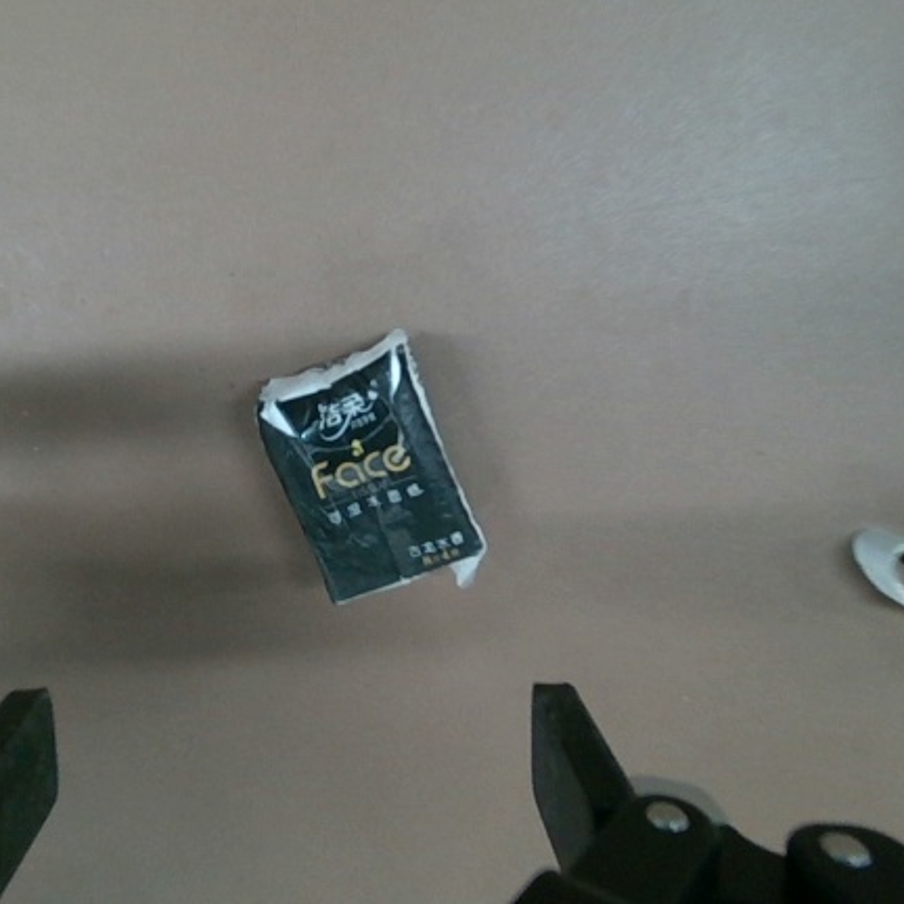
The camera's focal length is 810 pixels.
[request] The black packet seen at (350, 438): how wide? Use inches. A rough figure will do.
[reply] It's about 2 inches across.
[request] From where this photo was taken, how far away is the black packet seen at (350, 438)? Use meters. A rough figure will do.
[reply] The camera is 0.25 meters from the black packet seen at (350, 438).
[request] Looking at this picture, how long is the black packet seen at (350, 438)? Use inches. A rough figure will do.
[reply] I'd put the black packet seen at (350, 438) at 3 inches.
